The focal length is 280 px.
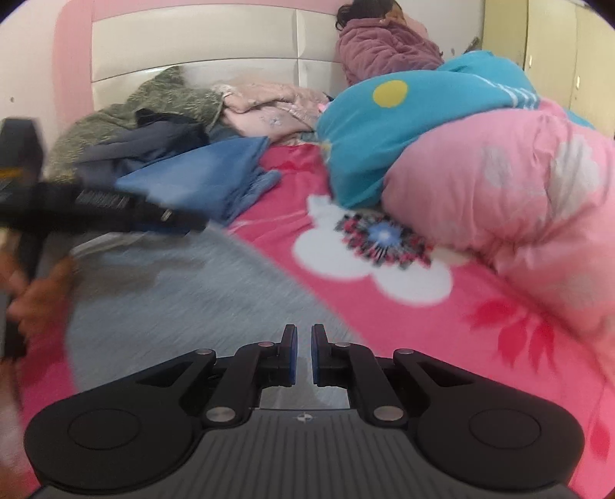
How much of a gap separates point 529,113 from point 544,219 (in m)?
0.157

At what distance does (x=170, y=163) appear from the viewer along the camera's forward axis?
16.54 inches

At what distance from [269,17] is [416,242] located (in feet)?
2.756

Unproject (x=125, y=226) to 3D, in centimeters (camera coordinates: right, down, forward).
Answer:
(-12.8, -2.6, 17.5)

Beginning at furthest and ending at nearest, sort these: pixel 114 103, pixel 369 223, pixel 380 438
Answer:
1. pixel 114 103
2. pixel 369 223
3. pixel 380 438

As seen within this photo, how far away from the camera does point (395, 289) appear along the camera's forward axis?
0.979 ft

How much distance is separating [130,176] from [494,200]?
1.660ft

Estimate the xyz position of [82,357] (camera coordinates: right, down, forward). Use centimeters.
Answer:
(-18.5, 7.8, 17.6)

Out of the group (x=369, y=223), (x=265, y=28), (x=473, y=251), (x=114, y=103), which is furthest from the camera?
(x=265, y=28)

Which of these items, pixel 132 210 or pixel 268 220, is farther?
pixel 268 220

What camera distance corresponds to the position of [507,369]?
215 millimetres

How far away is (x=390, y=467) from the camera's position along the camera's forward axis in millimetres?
40

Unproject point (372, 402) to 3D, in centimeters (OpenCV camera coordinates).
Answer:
(1.6, 3.3, 6.0)

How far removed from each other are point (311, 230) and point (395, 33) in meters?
0.782

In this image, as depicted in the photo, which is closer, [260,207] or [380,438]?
[380,438]

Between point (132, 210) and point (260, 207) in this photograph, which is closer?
point (132, 210)

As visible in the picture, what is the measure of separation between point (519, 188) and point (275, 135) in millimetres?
496

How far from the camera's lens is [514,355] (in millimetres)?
226

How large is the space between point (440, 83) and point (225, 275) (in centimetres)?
39.2

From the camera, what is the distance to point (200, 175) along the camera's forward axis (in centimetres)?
40.9

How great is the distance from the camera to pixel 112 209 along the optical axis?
0.161 m

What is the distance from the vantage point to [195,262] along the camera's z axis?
267 millimetres

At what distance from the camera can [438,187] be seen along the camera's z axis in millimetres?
296
